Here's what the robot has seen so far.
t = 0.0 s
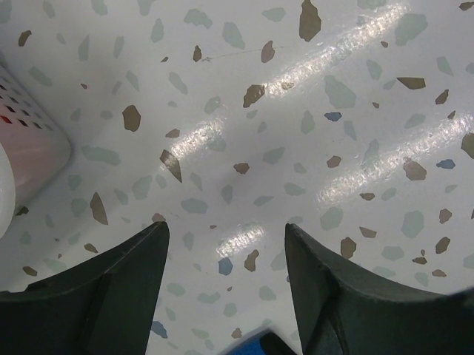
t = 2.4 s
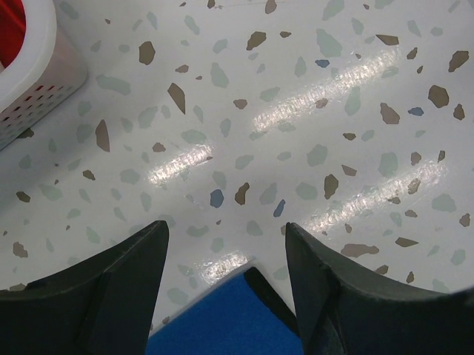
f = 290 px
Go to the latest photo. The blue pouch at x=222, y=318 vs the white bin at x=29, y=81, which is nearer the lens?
white bin

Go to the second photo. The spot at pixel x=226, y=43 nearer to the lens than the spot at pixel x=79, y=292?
no

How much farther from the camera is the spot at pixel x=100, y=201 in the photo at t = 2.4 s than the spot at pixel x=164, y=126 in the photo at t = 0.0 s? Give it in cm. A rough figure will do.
4

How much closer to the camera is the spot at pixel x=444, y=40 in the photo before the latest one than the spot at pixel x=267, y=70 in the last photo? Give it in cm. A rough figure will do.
5

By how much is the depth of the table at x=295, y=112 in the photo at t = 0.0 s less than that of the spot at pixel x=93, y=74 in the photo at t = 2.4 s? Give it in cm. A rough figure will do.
4

